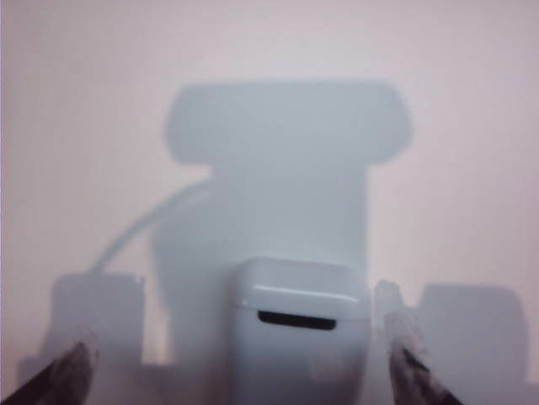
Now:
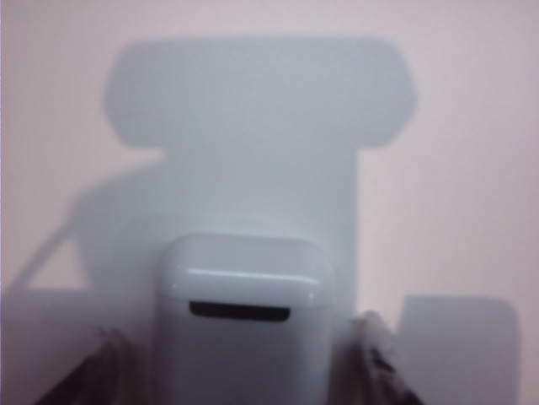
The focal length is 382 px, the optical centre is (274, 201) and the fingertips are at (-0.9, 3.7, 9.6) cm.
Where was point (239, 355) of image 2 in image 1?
[297, 355]
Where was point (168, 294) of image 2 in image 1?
[241, 305]
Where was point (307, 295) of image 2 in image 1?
[349, 310]
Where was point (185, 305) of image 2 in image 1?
[255, 314]
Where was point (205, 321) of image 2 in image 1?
[271, 327]
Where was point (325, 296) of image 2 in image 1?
[363, 311]
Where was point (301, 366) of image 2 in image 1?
[344, 366]
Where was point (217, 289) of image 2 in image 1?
[280, 302]
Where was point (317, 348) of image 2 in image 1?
[359, 352]
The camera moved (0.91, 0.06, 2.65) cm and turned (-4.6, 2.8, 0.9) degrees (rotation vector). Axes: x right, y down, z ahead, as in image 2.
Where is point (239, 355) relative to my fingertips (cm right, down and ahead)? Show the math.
Same point in image 1: (297, 355)
Lens distortion: small
Corrected for the turn = (297, 355) rotated by (4.6, -2.8, -0.9) degrees = (280, 320)
Parallax in x = 280 − 239 = 41 px
Pixels from centre = 280 − 274 = 6 px
Depth = (focal length × move right − pixels from centre × move ahead) ÷ parallax = (382 × 0.91 − 6 × 2.65) ÷ 41 = (347.62 − 15.9) ÷ 41 = 331.72 ÷ 41 = 8.1 cm
Right of the camera = (x − centre x) × depth ÷ focal length = (239 − 274) × 8.1 ÷ 382 = -0.7 cm
Down from the camera = (y − centre y) × depth ÷ focal length = (355 − 201) × 8.1 ÷ 382 = 3.3 cm
From the fingertips = (right, down, depth) − fingertips = (-0.7, 3.3, 8.1) − (-0.9, 3.7, 9.6) = (0.2, -0.4, -1.5) cm
Would the fingertips close on that exact spot? maybe
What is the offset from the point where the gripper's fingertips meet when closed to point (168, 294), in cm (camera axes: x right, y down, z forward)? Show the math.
Same point in image 1: (241, 305)
Lens distortion: small
Corrected for the turn = (241, 305) rotated by (4.6, -2.8, -0.9) degrees = (224, 274)
Parallax in x = 224 − 168 = 56 px
Pixels from centre = 224 − 274 = -50 px
Depth = (focal length × move right − pixels from centre × move ahead) ÷ parallax = (382 × 0.91 − (-50) × 2.65) ÷ 56 = (347.62 − (-132.5)) ÷ 56 = 480.12 ÷ 56 = 8.6 cm
Right of the camera = (x − centre x) × depth ÷ focal length = (168 − 274) × 8.6 ÷ 382 = -2.4 cm
Down from the camera = (y − centre y) × depth ÷ focal length = (294 − 201) × 8.6 ÷ 382 = 2.1 cm
From the fingertips = (right, down, depth) − fingertips = (-2.4, 2.1, 8.6) − (-0.9, 3.7, 9.6) = (-1.5, -1.6, -1.0) cm
Would the fingertips close on that exact spot? no
